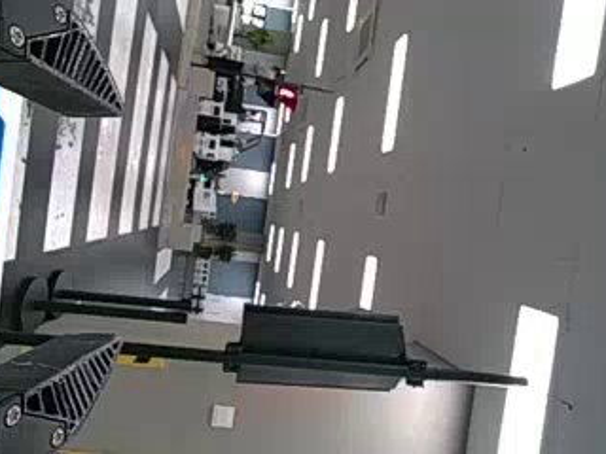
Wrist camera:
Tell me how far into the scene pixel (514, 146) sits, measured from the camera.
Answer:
258 cm
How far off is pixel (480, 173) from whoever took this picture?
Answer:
287 cm
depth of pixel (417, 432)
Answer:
252 cm
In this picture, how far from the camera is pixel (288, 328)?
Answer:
172 cm
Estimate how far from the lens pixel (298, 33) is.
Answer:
886 cm
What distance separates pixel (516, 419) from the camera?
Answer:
226 cm
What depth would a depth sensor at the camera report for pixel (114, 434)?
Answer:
214 cm
